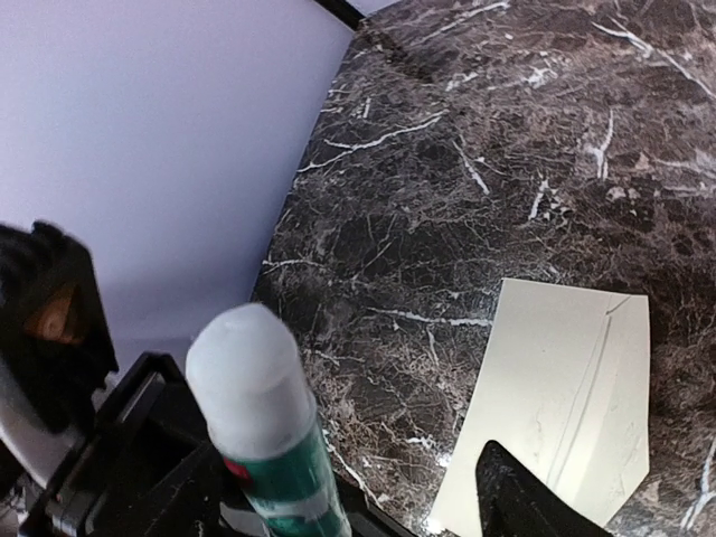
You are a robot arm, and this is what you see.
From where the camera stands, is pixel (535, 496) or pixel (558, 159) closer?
pixel (535, 496)
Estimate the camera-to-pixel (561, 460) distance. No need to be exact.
0.22 m
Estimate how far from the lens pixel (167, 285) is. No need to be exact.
0.56 m
